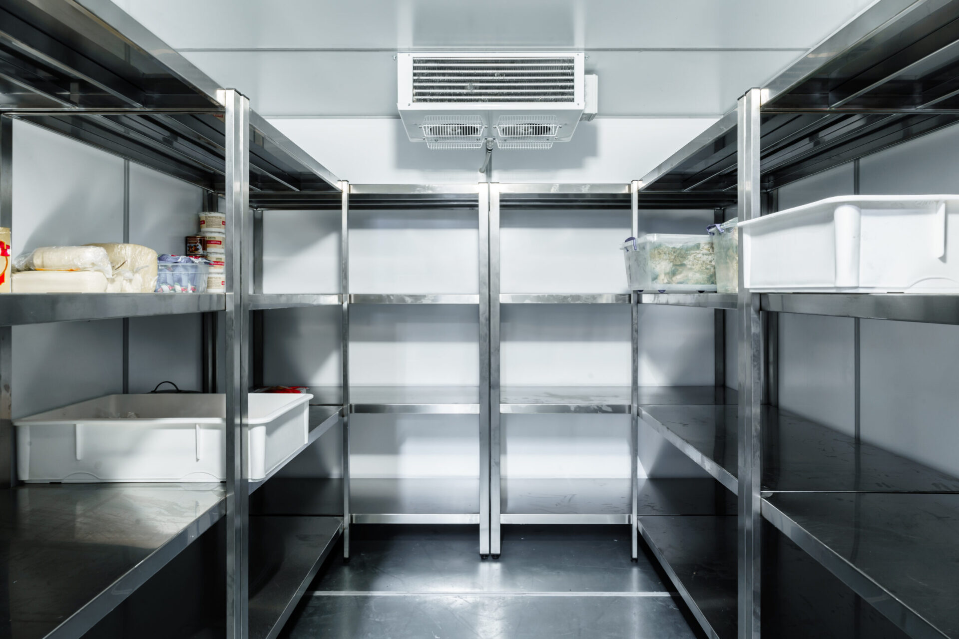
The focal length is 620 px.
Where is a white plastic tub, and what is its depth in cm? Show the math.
Position in the image: (155, 439)
Opposite edges: (16, 448), (307, 427)
Span in pixels = √((307 - 16)² + (448 - 427)²) = 292 px
True span ≈ 70.0 cm
Distance = focal length · true span / span in pixels = 620 · 70.0 / 292 = 148.6 cm
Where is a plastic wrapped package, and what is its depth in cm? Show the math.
Position in the image: (65, 260)
Opposite edges: (13, 260), (109, 260)
Span in pixels = 109 - 13 = 96 px
True span ≈ 19.5 cm
Distance = focal length · true span / span in pixels = 620 · 19.5 / 96 = 125.9 cm
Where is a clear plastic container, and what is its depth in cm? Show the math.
Position in the image: (671, 262)
Opposite edges: (626, 260), (715, 265)
Span in pixels = √((715 - 626)² + (265 - 260)²) = 89 px
True span ≈ 28.3 cm
Distance = focal length · true span / span in pixels = 620 · 28.3 / 89 = 197.1 cm
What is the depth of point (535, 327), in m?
2.748
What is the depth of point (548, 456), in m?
2.773
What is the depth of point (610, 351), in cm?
275.2
